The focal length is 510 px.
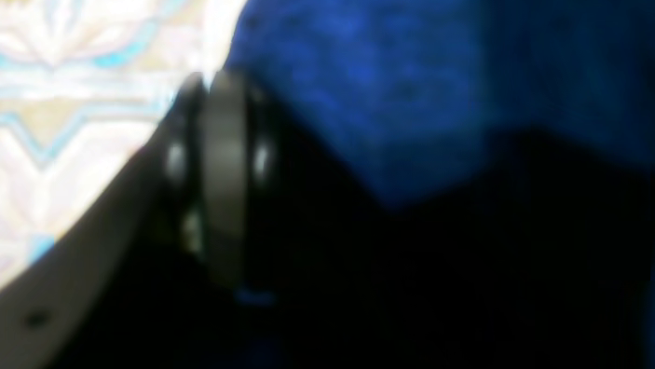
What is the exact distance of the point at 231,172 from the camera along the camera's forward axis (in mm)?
92

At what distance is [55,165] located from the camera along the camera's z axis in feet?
0.401

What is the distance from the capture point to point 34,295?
0.057m

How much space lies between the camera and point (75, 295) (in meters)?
0.058

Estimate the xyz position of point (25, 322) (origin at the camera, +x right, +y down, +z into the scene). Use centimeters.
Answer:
(-3.3, 1.5, 5.3)

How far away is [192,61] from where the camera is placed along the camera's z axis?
120mm

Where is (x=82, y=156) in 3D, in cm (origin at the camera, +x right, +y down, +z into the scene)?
(-6.2, -0.7, 12.1)

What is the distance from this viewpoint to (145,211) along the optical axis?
0.245ft

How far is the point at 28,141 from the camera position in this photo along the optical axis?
4.87 inches

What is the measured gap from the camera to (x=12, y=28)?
0.125 metres

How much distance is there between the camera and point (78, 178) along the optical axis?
0.398ft
